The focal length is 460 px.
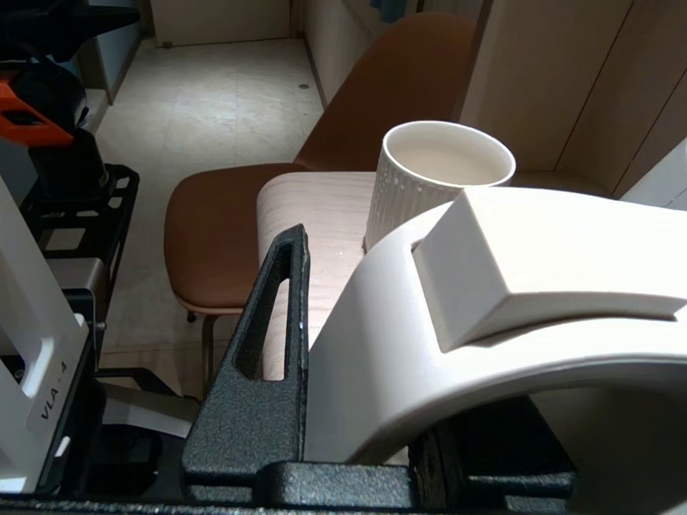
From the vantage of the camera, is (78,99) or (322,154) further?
(322,154)

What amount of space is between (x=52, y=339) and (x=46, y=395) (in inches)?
2.06

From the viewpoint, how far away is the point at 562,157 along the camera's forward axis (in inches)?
21.74

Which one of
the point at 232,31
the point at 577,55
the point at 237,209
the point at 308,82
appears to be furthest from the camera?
the point at 232,31

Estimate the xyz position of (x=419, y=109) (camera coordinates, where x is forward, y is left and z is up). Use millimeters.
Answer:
(854, -141, 272)

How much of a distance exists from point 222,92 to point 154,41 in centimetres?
116.0

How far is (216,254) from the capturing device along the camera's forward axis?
0.839 m

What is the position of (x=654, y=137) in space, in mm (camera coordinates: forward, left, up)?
(490, -320, 123)

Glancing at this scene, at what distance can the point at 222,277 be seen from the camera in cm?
79.3

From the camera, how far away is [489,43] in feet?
1.453

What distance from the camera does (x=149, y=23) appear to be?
332.0 cm

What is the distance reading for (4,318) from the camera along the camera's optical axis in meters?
0.396

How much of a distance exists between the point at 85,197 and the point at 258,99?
2231 mm

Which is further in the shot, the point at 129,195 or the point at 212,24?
the point at 212,24

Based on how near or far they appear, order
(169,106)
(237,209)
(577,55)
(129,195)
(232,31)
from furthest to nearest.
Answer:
(232,31), (169,106), (237,209), (129,195), (577,55)

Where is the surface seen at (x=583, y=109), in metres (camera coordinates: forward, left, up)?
(0.514, -0.261, 0.161)

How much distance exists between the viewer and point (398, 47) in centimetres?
90.1

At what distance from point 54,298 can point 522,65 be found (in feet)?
1.696

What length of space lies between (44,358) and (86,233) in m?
0.244

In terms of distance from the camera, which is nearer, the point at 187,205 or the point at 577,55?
the point at 577,55

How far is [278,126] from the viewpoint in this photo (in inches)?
96.63

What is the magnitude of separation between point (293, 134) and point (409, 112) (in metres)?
1.610

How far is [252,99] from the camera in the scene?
2.704 metres
